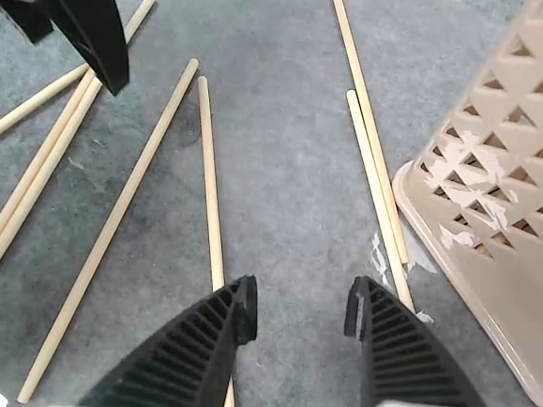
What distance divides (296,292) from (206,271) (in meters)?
0.045

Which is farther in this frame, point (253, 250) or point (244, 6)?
point (244, 6)

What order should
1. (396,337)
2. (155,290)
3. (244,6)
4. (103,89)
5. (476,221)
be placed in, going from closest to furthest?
(396,337) < (476,221) < (155,290) < (103,89) < (244,6)

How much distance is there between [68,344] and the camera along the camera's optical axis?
0.635 feet

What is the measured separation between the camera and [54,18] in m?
0.168

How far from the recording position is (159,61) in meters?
0.252

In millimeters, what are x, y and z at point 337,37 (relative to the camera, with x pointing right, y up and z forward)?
(42, 105, 269)

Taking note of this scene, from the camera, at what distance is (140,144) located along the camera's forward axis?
0.231 meters

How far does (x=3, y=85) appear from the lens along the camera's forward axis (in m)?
0.238

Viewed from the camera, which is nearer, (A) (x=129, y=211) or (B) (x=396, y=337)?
(B) (x=396, y=337)

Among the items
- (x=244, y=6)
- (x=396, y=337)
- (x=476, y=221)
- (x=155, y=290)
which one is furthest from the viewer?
(x=244, y=6)

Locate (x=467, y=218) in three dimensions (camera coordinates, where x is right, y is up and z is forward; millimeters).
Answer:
(88, -7, 187)

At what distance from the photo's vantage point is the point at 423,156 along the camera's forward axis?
0.670 feet

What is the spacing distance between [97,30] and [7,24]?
130mm

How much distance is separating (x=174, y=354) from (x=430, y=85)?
231 millimetres

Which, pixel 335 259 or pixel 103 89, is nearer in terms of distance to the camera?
pixel 335 259

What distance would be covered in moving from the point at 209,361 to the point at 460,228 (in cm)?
14.7

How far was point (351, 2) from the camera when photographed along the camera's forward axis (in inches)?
11.04

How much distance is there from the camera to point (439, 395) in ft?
0.262

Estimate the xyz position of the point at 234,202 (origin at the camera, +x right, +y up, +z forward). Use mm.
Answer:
(-19, 1, 223)

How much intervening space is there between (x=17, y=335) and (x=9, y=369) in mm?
14

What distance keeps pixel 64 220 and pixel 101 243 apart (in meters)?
0.023

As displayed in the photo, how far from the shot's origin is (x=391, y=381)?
0.278 ft
